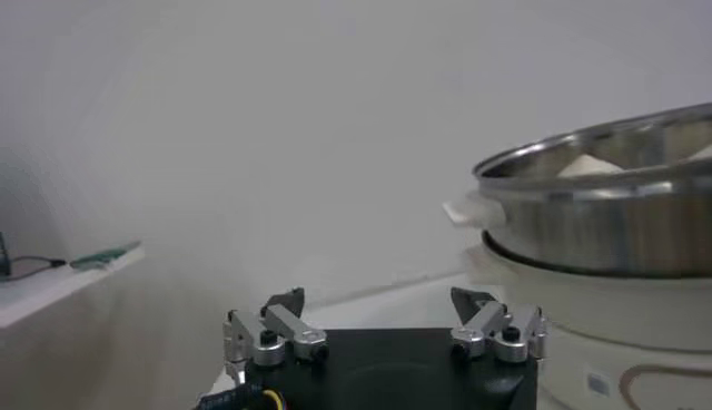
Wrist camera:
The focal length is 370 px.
Q: Would you mind estimating how wide the white side handle is? (Unit: cm) Tell me briefly.
A: Around 4.3cm, I'd say.
Q: Give me the range from the camera to the white side handle. (Unit: cm) Tell me briefly.
A: Depth: 32.6cm.
